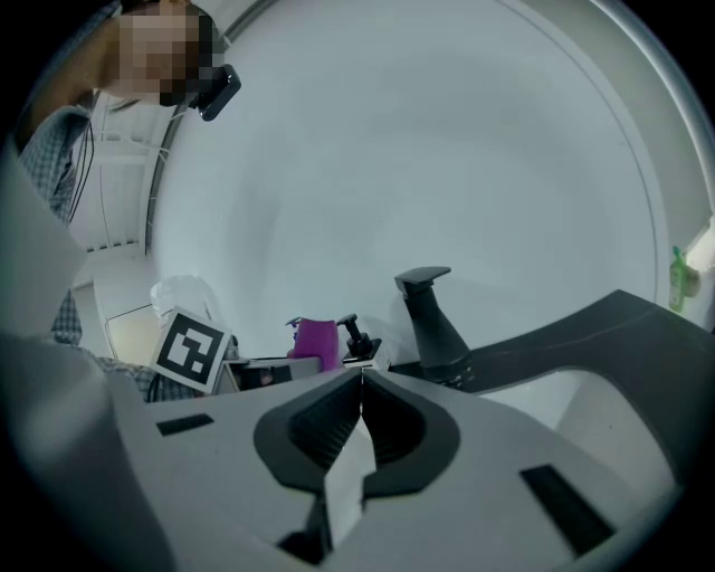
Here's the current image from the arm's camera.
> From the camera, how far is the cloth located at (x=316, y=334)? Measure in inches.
9.0
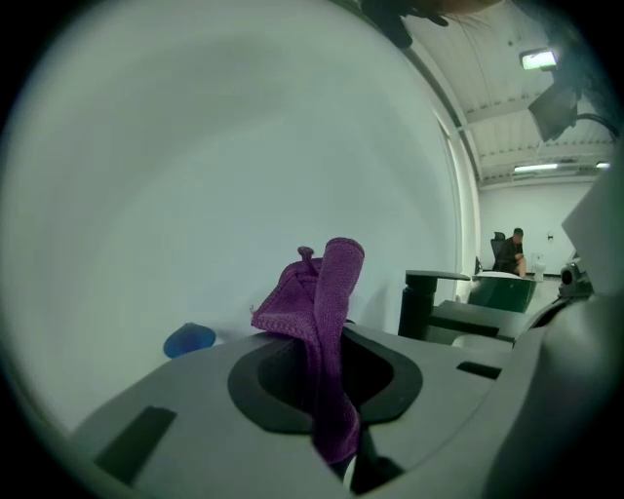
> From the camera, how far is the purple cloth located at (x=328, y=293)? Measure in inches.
3.5
